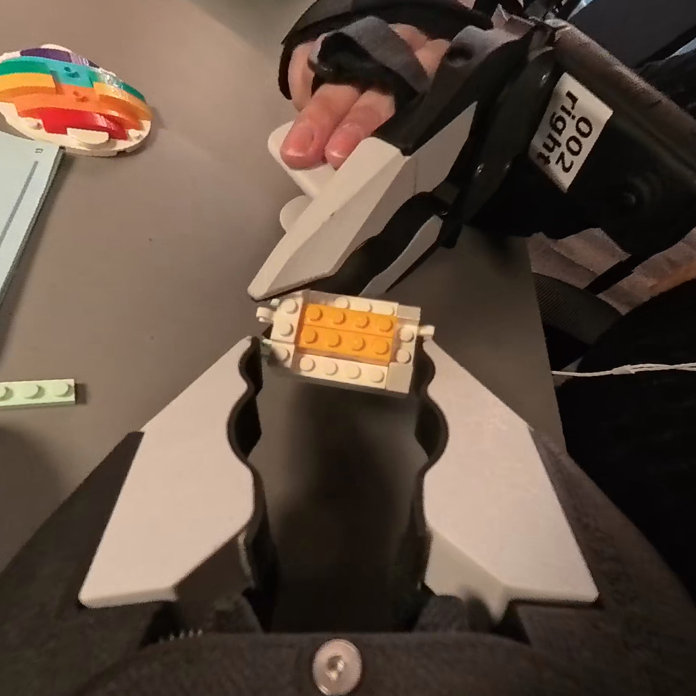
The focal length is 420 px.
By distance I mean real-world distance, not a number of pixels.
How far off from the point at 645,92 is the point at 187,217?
0.198 meters

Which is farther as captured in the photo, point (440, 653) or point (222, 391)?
point (222, 391)

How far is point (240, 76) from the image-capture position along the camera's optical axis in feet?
0.926

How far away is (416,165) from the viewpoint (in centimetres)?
14.7

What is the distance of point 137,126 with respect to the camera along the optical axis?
21.0cm

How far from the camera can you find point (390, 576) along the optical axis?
0.154 m

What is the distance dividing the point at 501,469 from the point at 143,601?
0.218ft

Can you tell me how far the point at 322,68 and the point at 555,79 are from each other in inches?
4.18

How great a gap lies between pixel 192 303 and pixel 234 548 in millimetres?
133

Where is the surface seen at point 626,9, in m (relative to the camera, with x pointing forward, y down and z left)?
(0.881, -0.647, -0.539)

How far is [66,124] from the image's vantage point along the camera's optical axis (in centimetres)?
18.9

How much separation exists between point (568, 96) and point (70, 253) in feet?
0.703

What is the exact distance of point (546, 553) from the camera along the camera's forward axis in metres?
0.065

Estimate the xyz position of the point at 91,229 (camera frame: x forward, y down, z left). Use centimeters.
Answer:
(17.5, -4.7, 10.6)

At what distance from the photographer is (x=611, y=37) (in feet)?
2.830

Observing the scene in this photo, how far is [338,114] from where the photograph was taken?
15.6cm

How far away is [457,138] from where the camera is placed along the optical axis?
0.160 meters

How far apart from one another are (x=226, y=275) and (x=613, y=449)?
0.232 m

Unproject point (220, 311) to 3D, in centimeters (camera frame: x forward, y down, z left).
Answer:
(18.3, -1.4, 5.6)
